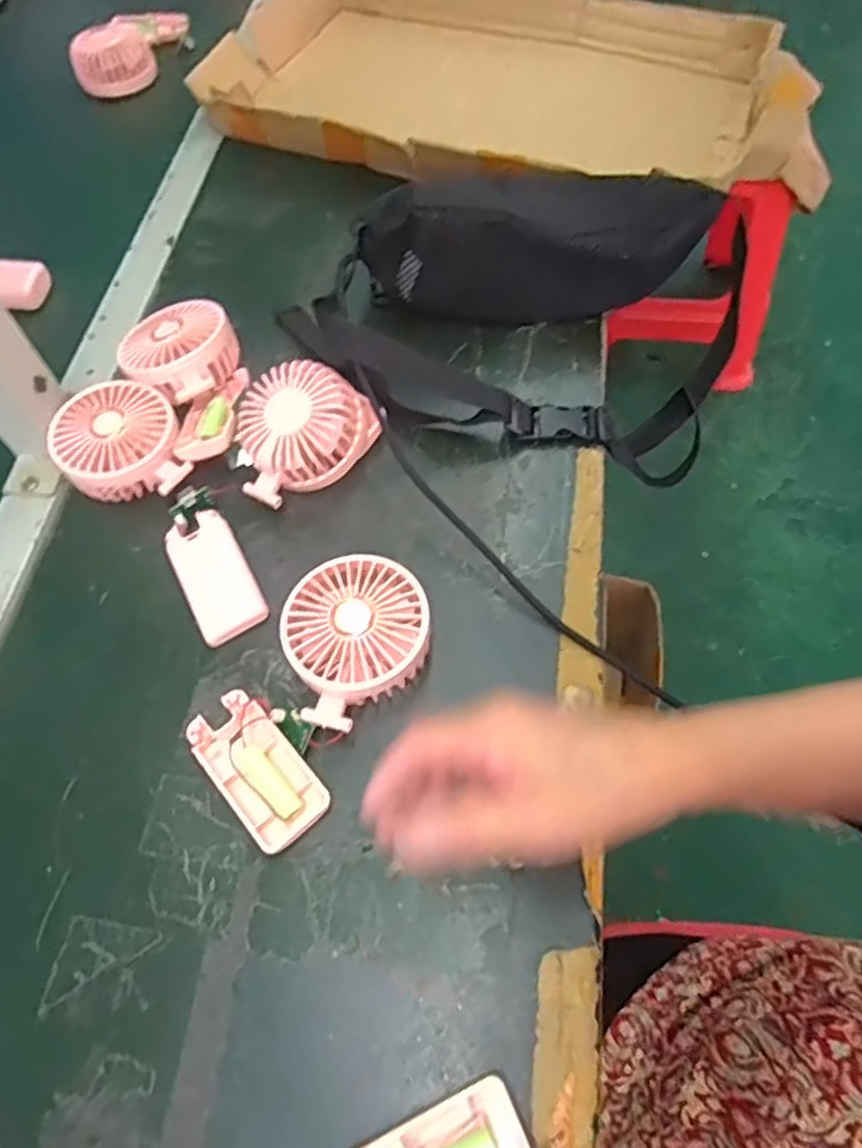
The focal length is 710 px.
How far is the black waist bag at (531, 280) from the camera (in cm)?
55.8
